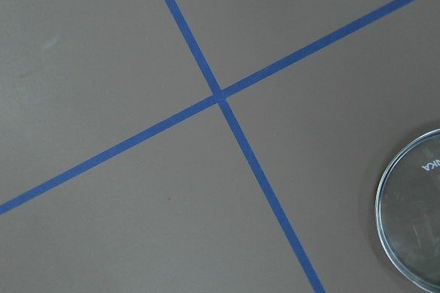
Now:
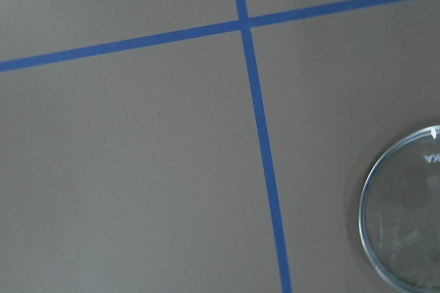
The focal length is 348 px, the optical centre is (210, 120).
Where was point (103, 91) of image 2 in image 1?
[114, 193]
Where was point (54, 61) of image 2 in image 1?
[65, 179]
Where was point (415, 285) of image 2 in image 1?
out of view
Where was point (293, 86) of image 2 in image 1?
[280, 138]
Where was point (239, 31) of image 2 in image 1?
[216, 105]
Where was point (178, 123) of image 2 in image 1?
[188, 202]
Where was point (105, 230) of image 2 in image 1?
out of view
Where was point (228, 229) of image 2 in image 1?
[264, 285]
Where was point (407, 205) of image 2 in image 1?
[423, 215]
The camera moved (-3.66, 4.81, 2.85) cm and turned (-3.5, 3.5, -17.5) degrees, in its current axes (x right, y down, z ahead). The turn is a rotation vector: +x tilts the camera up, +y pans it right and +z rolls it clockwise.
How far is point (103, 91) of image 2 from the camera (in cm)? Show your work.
Match in image 1: (114, 193)
Lens distortion: small
Without the rotation = (114, 193) rotated by (3.5, -3.5, 17.5) degrees = (77, 137)
Parallax in y = 137 - 91 = 46 px
Pixels from centre = 137 - 120 = 17 px
Depth = (focal length * move down - pixels from centre * move ahead) / parallax = (348 * 4.81 - 17 * 2.85) / 46 = (1673.88 - 48.45) / 46 = 1625.43 / 46 = 35.3 cm
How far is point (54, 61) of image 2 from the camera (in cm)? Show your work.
Match in image 1: (65, 179)
Lens distortion: small
Without the rotation = (65, 179) rotated by (3.5, -3.5, 17.5) degrees = (32, 108)
Parallax in y = 108 - 61 = 47 px
Pixels from centre = 108 - 120 = -12 px
Depth = (focal length * move down - pixels from centre * move ahead) / parallax = (348 * 4.81 - (-12) * 2.85) / 47 = (1673.88 - (-34.2)) / 47 = 1708.08 / 47 = 36.3 cm
